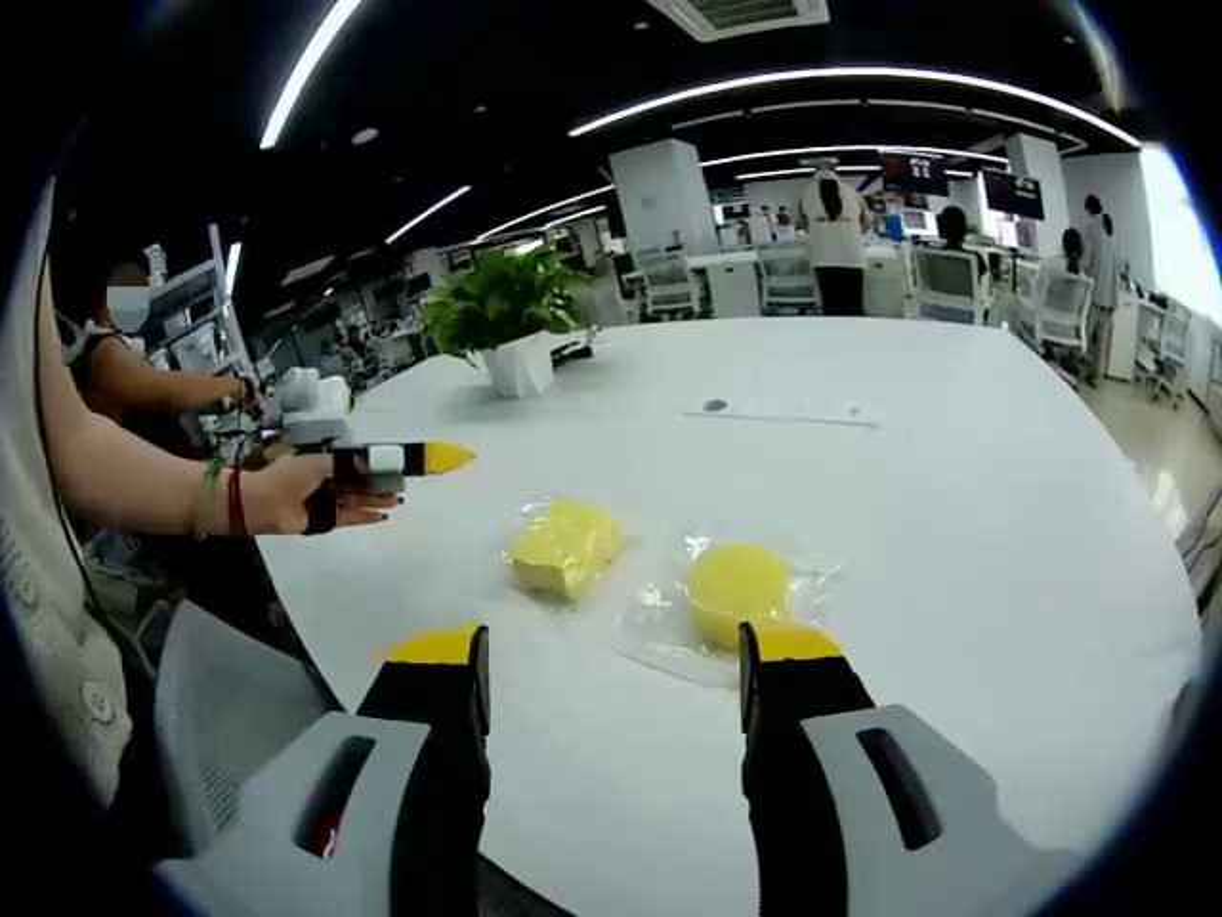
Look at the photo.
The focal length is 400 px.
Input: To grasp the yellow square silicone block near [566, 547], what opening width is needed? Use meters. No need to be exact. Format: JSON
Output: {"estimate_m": 0.09}
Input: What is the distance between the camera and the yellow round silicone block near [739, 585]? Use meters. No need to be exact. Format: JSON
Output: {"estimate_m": 0.26}
